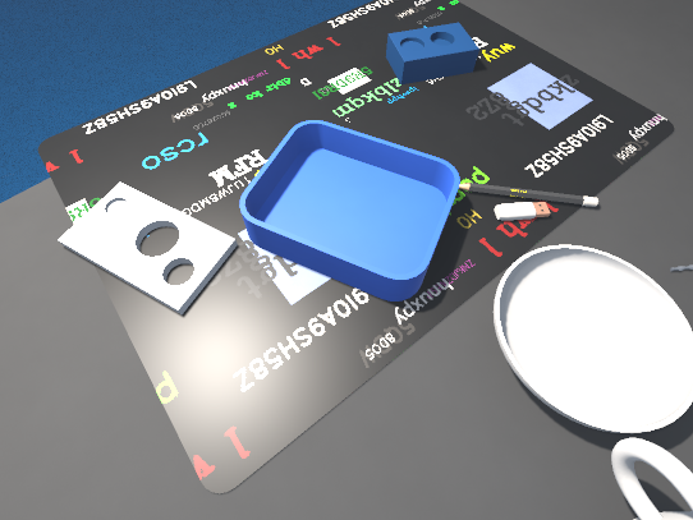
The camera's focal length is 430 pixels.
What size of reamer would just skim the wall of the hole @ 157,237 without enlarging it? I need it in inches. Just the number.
1.3

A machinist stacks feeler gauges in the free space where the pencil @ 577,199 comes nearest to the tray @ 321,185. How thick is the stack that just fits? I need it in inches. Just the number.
0.3

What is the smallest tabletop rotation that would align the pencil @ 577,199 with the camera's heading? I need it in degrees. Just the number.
83

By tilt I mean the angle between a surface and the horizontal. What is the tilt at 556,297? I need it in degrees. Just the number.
0

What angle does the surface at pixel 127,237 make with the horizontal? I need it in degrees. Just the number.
0

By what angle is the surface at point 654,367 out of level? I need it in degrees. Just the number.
27

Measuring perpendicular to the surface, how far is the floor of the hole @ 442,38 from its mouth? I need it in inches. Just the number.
0.3

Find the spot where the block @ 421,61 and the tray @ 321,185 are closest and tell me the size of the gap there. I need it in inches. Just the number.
4.6

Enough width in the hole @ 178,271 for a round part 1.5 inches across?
no

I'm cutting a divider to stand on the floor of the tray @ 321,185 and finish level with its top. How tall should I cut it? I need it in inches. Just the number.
1.2

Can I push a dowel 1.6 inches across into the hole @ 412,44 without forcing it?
no

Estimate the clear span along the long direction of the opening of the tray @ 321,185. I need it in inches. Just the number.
5.4

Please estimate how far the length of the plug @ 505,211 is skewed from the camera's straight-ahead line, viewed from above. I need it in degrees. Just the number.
83

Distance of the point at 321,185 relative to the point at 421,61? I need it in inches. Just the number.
6.9

